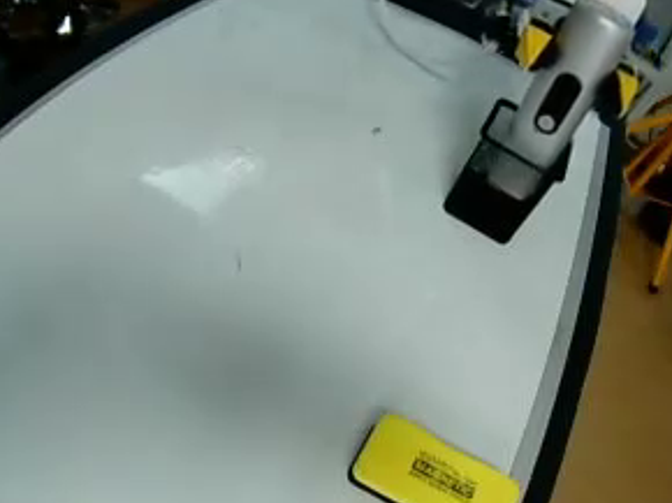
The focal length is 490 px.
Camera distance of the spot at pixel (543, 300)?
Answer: 0.414 m
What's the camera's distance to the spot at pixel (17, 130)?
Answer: 0.420 m
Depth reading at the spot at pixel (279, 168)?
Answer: 0.443 m
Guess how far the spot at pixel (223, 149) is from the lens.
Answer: 0.445 m
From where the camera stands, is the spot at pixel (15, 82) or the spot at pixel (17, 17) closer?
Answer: The spot at pixel (15, 82)
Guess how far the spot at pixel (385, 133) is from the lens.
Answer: 0.503 m
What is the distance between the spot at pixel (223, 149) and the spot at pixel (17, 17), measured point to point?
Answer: 2.452 m
